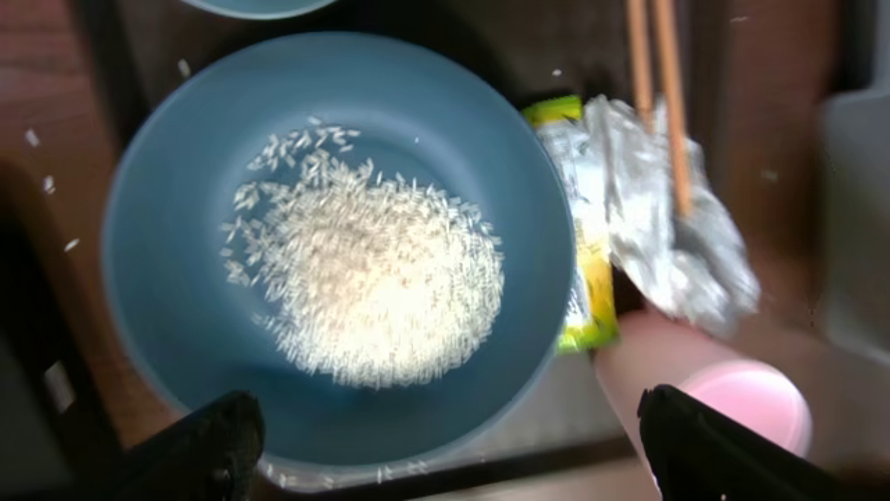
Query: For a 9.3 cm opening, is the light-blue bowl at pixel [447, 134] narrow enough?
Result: No
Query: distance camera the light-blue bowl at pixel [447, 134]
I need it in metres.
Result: 0.224
